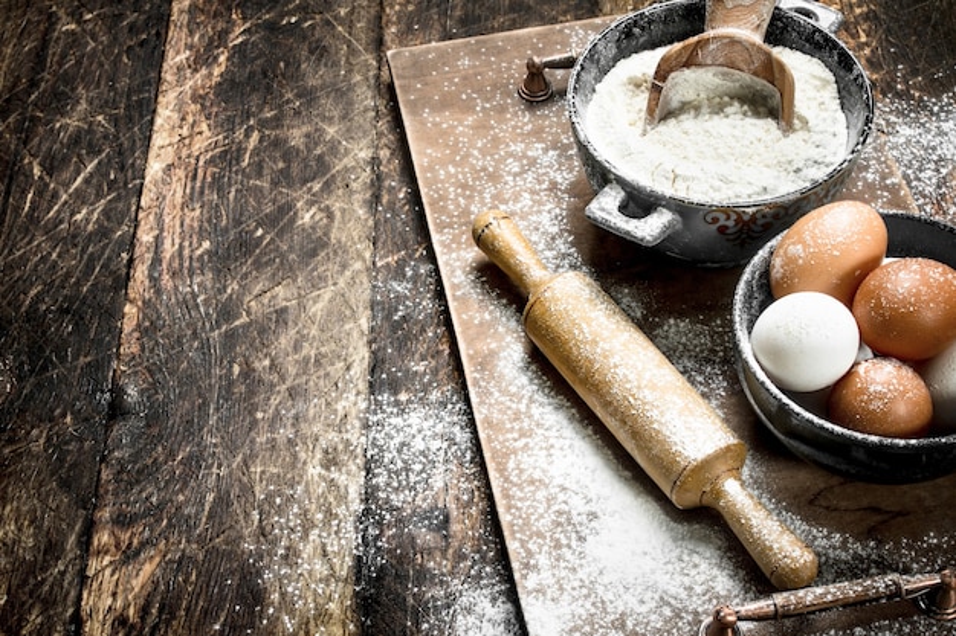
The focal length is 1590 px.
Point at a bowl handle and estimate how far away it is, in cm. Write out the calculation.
Location: (631, 224)
Endpoints: (588, 203), (674, 232)
Span in the image = sqrt((674 - 588)**2 + (232 - 203)**2) = 91 px
Actual span ~ 4.1 cm
Distance from the camera = focal length * actual span / span in the image = 1590 * 4.1 / 91 = 71.6 cm
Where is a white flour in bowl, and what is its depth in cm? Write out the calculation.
Location: (720, 130)
Endpoints: (585, 124), (845, 136)
Span in the image = sqrt((845 - 585)**2 + (136 - 124)**2) = 260 px
Actual span ~ 12.6 cm
Distance from the camera = focal length * actual span / span in the image = 1590 * 12.6 / 260 = 77.1 cm
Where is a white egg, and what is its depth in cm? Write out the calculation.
Location: (805, 340)
Endpoints: (753, 351), (859, 331)
Span in the image = sqrt((859 - 753)**2 + (351 - 331)**2) = 108 px
Actual span ~ 4.5 cm
Distance from the camera = focal length * actual span / span in the image = 1590 * 4.5 / 108 = 66.2 cm
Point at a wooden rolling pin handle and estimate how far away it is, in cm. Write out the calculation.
Location: (762, 534)
Endpoints: (715, 484), (808, 584)
Span in the image = sqrt((808 - 715)**2 + (584 - 484)**2) = 137 px
Actual span ~ 5.8 cm
Distance from the camera = focal length * actual span / span in the image = 1590 * 5.8 / 137 = 67.3 cm
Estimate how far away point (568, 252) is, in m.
0.808
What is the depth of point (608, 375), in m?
0.716
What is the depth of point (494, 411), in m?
0.750
